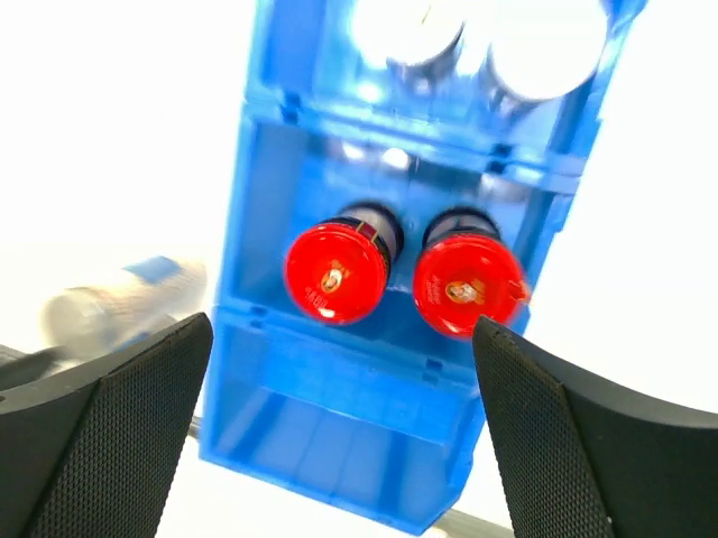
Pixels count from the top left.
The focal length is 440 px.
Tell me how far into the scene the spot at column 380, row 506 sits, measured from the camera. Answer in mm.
About 372 mm.
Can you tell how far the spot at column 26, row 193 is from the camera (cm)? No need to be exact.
About 48 cm.
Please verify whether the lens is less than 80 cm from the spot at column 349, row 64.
Yes.
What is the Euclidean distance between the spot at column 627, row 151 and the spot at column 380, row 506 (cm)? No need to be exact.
About 36 cm.
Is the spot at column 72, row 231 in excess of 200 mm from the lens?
Yes.
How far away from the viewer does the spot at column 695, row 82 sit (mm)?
About 329 mm.
